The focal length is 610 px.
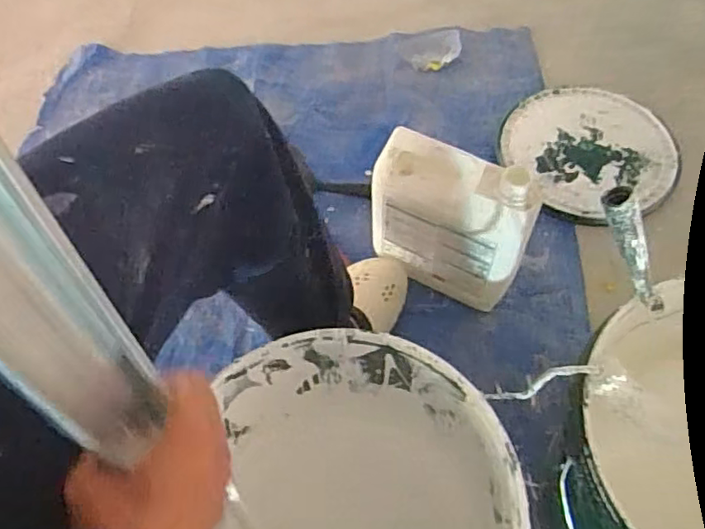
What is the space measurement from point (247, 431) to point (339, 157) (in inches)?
23.10

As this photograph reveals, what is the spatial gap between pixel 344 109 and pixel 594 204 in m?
0.478

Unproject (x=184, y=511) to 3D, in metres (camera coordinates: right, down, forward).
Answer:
(-0.086, 0.126, 0.310)

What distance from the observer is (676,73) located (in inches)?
46.32

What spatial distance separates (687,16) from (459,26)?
47.4 centimetres

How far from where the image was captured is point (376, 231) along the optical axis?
34.72 inches

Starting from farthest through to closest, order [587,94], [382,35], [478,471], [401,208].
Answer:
[382,35] → [587,94] → [401,208] → [478,471]

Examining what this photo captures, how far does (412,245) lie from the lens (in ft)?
2.813

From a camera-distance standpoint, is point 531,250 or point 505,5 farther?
point 505,5

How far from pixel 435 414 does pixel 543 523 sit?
0.259m

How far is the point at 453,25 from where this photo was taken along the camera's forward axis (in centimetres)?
125.0

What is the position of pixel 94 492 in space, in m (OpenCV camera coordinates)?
(-0.128, 0.113, 0.300)

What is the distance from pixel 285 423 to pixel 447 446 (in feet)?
0.608

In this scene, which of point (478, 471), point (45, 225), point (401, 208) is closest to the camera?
point (45, 225)

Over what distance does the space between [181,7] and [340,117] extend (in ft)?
1.556

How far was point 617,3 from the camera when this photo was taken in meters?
1.250

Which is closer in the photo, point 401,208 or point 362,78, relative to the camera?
point 401,208

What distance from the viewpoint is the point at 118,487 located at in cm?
30.2

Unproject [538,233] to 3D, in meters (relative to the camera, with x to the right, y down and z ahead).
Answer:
(0.299, -0.050, 0.971)

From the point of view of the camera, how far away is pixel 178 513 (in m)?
0.307

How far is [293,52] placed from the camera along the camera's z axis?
121.9cm

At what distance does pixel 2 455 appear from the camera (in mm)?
330

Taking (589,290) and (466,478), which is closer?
(466,478)
